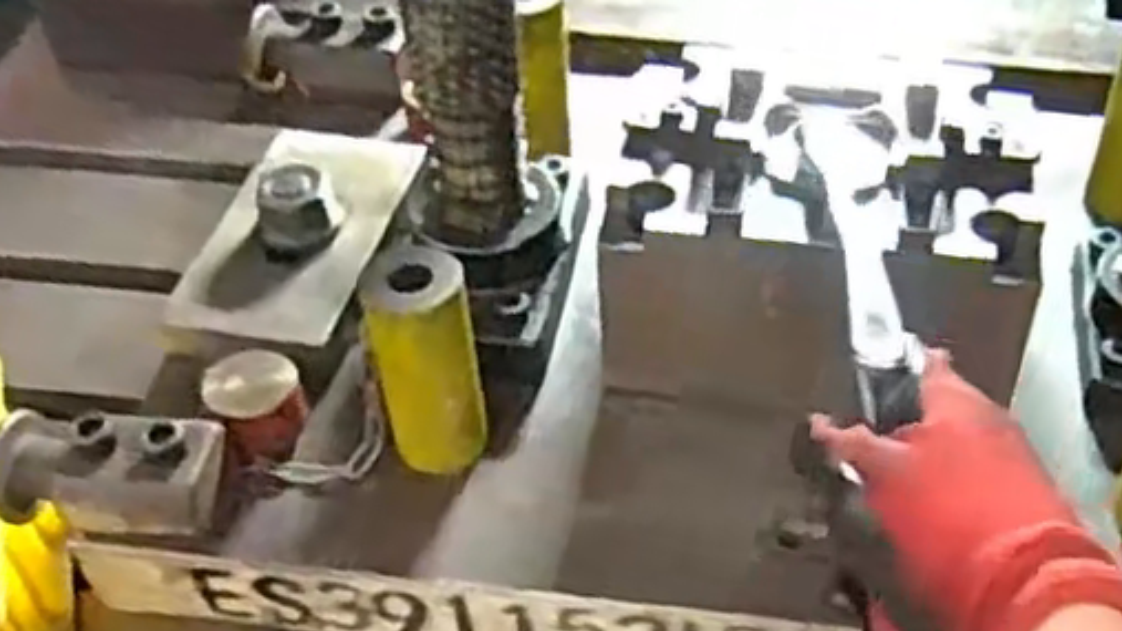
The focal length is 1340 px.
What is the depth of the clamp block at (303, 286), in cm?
64.3
